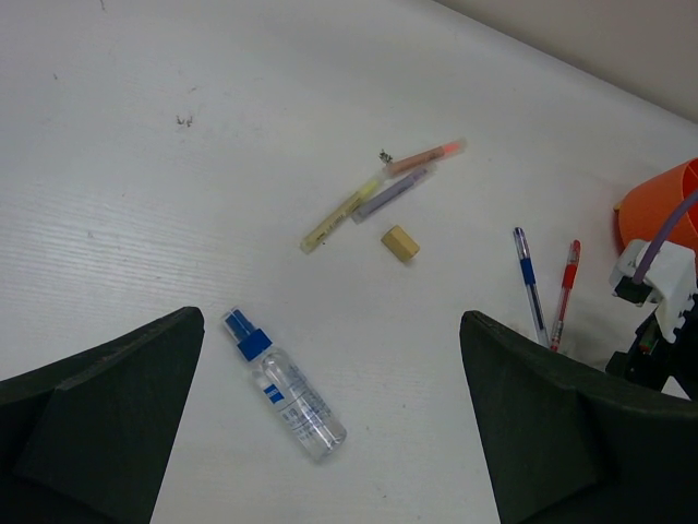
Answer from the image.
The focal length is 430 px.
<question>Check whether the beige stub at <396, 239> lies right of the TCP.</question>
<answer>yes</answer>
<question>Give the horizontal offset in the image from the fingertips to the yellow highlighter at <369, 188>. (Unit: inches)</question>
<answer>right: 1.1 inches</answer>
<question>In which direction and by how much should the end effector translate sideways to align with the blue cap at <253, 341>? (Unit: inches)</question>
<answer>left: 2.5 inches</answer>
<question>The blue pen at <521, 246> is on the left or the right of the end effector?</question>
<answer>right</answer>
